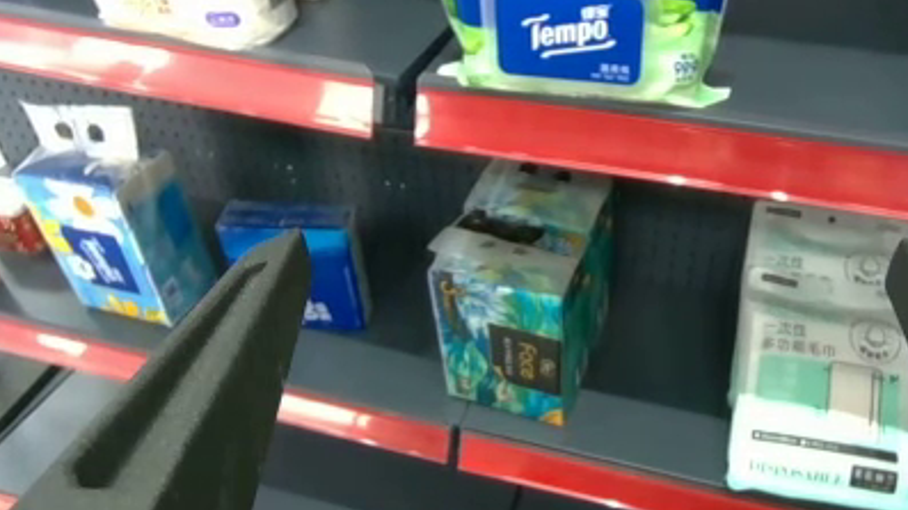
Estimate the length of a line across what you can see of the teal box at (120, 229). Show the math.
True size: about 15.3 cm
Endpoints: (58, 262), (184, 197)
Size in pixels = sqrt((184 - 58)^2 + (262 - 197)^2) = 142 px
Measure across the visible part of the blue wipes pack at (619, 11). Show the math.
True size: about 17.8 cm
Endpoints: (445, 4), (722, 16)
Size in pixels = sqrt((722 - 445)^2 + (16 - 4)^2) = 277 px
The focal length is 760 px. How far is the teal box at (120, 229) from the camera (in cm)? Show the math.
Depth = focal length * true size / size in pixels = 760 * 15.3 / 142 = 81.9 cm
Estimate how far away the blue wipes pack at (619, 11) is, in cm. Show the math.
Depth = focal length * true size / size in pixels = 760 * 17.8 / 277 = 48.8 cm
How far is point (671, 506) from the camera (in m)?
0.739
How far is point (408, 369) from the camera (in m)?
0.834
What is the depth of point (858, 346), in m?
0.756
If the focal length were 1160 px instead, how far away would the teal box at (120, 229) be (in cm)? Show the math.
Depth = focal length * true size / size in pixels = 1160 * 15.3 / 142 = 125.0 cm
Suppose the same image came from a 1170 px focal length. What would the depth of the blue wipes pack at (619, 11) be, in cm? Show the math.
Depth = focal length * true size / size in pixels = 1170 * 17.8 / 277 = 75.2 cm
